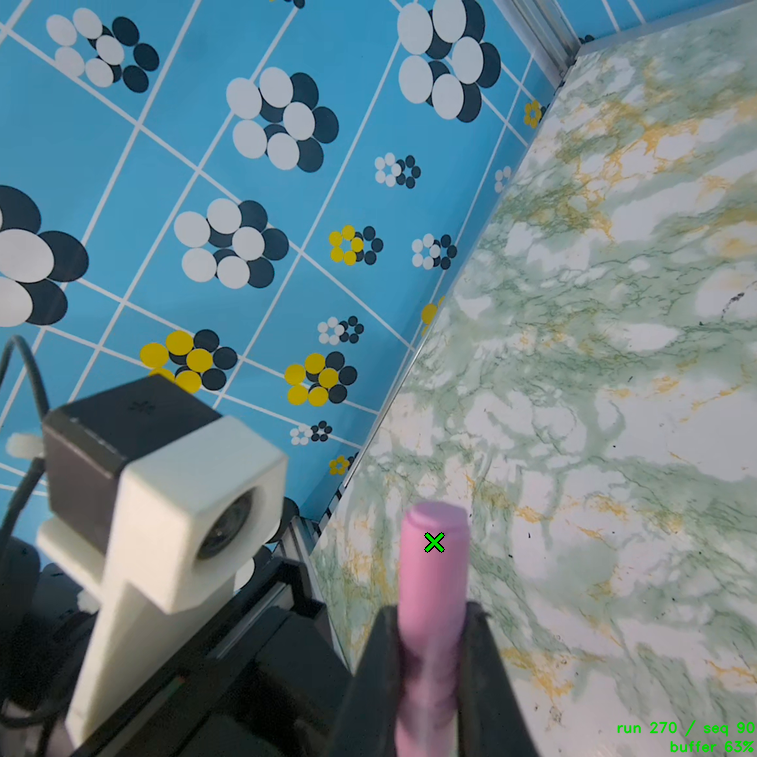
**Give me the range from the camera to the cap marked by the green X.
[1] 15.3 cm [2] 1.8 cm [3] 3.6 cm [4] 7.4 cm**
[4] 7.4 cm

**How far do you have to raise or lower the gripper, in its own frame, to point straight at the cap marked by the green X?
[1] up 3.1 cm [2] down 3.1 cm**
[1] up 3.1 cm

